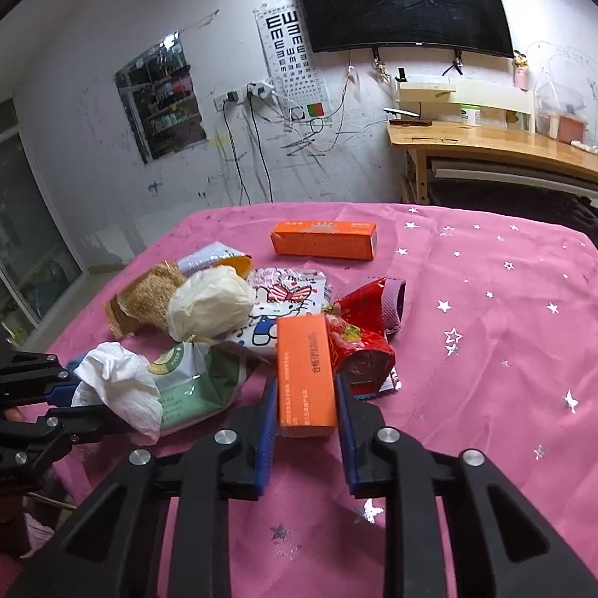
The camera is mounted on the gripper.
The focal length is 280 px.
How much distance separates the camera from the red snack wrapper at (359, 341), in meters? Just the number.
0.133
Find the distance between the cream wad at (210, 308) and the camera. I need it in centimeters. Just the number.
14.9
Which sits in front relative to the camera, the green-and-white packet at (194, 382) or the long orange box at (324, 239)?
green-and-white packet
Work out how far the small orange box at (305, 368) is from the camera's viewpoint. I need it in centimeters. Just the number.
11.7
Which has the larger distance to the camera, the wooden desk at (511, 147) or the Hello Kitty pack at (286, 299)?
wooden desk
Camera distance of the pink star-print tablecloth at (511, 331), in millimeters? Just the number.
144
